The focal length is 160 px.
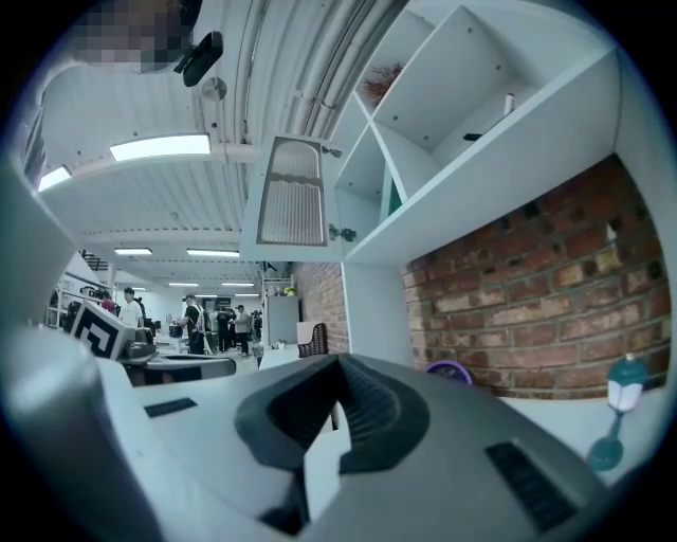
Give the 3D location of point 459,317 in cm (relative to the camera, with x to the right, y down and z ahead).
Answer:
(37.4, 13.5, 41.8)

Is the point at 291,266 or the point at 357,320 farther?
the point at 291,266

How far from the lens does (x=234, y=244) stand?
3139mm

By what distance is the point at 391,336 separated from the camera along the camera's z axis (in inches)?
19.15

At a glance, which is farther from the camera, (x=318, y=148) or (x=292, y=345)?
(x=292, y=345)

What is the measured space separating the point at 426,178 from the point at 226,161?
1.95m

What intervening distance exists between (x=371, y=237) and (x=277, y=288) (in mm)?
2626

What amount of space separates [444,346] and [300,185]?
0.75 m

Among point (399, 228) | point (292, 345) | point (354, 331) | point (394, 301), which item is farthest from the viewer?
point (292, 345)

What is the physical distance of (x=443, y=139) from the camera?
36.4cm

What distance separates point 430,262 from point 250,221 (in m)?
0.61

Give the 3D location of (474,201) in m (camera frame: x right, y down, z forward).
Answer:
(0.248, -0.132, 0.226)

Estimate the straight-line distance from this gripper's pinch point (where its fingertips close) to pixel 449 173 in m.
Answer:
0.26

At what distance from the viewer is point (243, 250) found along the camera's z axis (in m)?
0.40

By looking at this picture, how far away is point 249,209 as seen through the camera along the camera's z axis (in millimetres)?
431

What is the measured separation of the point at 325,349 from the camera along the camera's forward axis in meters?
1.45

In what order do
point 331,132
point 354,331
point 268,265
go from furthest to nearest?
point 268,265 > point 331,132 > point 354,331

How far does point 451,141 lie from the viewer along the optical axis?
0.35m

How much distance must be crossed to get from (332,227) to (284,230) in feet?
0.51

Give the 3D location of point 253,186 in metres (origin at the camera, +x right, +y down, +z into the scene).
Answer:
(-0.284, -0.288, 0.455)

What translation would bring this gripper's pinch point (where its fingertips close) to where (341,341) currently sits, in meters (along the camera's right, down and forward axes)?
(0.025, 0.483, 1.097)

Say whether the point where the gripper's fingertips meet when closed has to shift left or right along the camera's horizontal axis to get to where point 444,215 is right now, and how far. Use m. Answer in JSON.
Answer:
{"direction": "right", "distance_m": 0.216}

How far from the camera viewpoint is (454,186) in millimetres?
196

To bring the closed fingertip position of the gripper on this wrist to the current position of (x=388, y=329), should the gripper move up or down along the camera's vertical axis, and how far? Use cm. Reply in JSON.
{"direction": "down", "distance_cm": 12.9}

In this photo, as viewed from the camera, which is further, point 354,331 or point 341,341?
point 341,341

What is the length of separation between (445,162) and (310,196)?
1.504 feet

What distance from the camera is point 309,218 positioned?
495 millimetres
